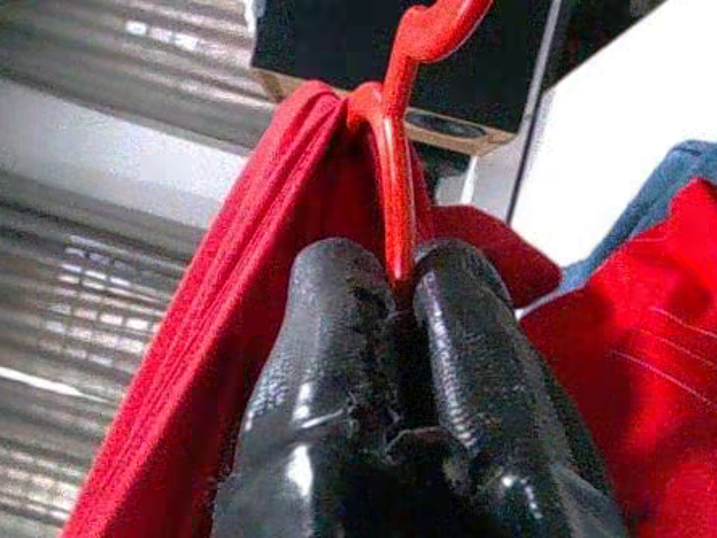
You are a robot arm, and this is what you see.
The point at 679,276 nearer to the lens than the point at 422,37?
No
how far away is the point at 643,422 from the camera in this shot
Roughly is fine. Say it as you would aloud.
Seventeen centimetres
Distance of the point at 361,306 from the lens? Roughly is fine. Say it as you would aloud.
Seven centimetres
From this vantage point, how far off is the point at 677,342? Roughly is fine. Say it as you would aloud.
Eighteen centimetres
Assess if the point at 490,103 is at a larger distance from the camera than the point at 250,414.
Yes
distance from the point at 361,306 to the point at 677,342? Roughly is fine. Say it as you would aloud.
Fourteen centimetres
